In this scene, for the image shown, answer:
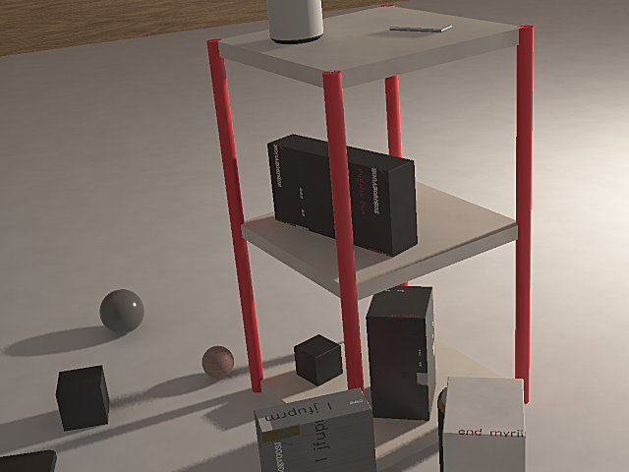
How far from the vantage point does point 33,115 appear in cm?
240.1

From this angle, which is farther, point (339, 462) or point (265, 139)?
point (265, 139)

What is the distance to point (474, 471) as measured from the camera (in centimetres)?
73.9

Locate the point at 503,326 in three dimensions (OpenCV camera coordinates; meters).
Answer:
(0.247, 0.119, 1.189)

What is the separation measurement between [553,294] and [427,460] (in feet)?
1.331

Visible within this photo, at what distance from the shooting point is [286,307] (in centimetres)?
129.0

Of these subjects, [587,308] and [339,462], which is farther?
[587,308]

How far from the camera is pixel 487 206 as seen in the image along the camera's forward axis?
5.140ft

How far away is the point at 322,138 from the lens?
79.03 inches

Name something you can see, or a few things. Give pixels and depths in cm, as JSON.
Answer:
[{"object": "ball", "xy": [217, 362], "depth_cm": 110.9}]

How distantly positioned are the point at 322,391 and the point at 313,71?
0.420 metres

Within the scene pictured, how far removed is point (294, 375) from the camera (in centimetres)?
109.4

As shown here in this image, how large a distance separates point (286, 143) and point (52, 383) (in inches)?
17.91

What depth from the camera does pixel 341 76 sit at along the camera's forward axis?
76.9cm

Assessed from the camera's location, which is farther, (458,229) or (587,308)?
(587,308)

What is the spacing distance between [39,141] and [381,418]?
4.747 feet

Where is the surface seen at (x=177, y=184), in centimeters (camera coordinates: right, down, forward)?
(-27.2, -10.2, 180.7)

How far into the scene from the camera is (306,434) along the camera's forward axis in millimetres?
756
